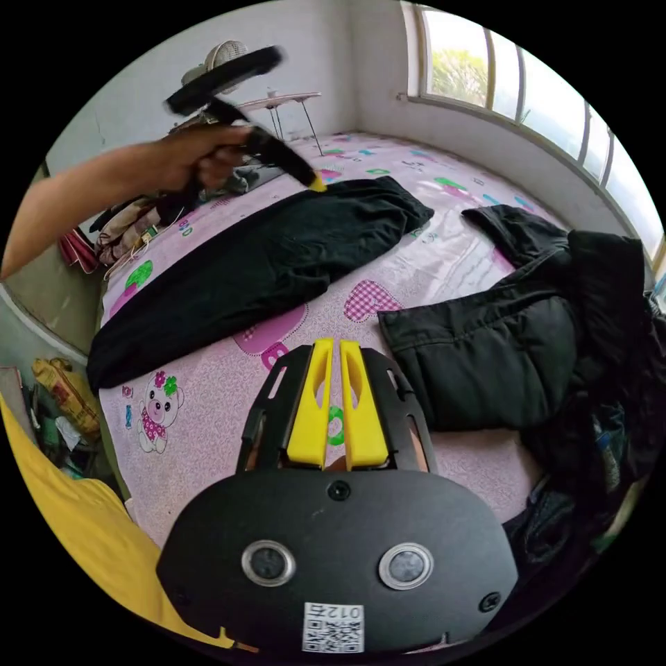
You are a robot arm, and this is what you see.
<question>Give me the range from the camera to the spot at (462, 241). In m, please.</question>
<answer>0.420</answer>
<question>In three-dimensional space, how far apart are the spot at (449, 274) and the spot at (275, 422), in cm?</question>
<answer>43.5</answer>
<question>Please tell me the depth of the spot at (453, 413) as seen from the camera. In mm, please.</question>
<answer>216</answer>
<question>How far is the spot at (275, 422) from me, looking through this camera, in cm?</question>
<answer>6.9</answer>
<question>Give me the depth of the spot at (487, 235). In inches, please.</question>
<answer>17.1</answer>
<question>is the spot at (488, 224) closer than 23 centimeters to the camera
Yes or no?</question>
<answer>No</answer>
